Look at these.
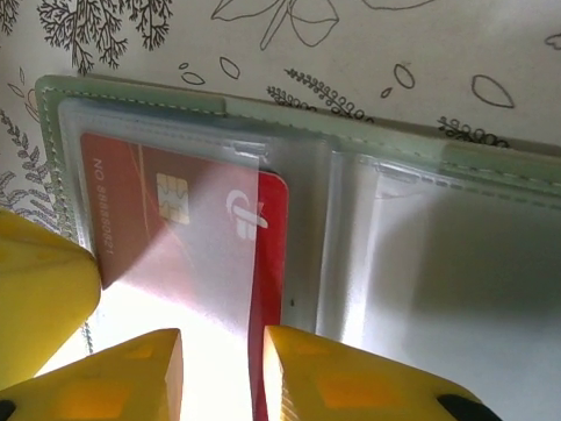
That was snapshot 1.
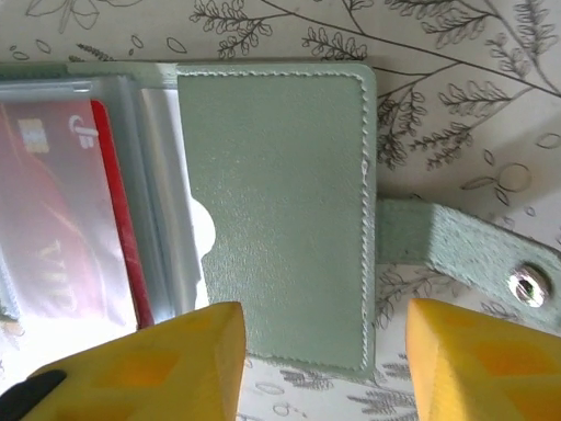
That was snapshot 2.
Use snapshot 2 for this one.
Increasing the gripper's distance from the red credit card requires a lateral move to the right.
